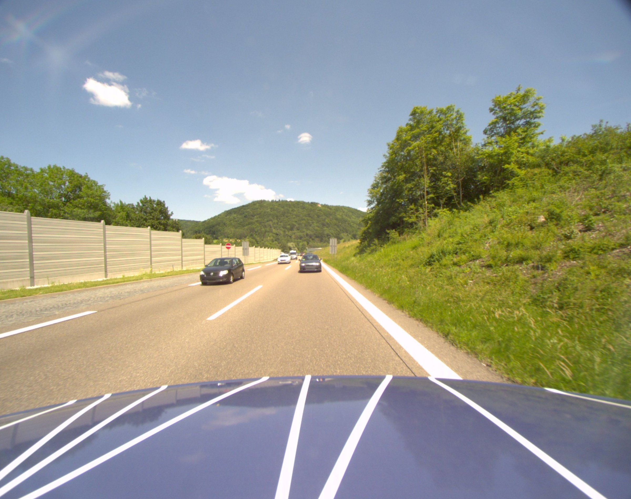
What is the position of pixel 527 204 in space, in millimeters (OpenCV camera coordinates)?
(12856, -2731, 15052)

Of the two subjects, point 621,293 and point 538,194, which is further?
point 538,194

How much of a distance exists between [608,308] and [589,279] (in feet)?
6.91

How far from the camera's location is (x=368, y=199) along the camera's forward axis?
3903cm

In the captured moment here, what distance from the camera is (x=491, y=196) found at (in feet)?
73.5

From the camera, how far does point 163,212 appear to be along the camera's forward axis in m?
54.3

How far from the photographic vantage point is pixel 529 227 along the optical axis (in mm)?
11739

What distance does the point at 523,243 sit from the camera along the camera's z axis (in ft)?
32.9

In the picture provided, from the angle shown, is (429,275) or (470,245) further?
(470,245)

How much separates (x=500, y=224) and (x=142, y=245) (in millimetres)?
25739

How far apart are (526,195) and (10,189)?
55178 mm

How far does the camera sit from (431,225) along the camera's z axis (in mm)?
22631

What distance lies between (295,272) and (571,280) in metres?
15.7

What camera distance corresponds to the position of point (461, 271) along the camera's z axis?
34.0ft

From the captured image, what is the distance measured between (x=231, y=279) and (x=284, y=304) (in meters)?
6.43

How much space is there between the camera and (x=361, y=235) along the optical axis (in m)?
47.7

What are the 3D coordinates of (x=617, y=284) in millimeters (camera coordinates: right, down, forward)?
(6272, 727, 5173)

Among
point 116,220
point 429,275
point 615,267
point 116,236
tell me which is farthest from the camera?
point 116,220

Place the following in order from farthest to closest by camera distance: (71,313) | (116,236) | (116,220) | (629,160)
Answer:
(116,220) > (116,236) > (629,160) > (71,313)

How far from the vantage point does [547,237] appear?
9334mm

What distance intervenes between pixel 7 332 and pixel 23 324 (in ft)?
2.93

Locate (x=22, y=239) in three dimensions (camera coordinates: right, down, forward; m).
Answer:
(-15.65, -0.51, 12.31)

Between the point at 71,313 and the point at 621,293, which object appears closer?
the point at 621,293
